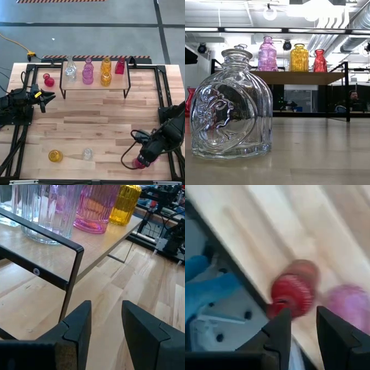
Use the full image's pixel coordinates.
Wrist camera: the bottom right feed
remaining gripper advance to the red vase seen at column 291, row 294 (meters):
0.08
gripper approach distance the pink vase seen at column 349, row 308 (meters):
0.15
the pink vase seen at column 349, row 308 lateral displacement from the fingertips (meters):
right: 0.09
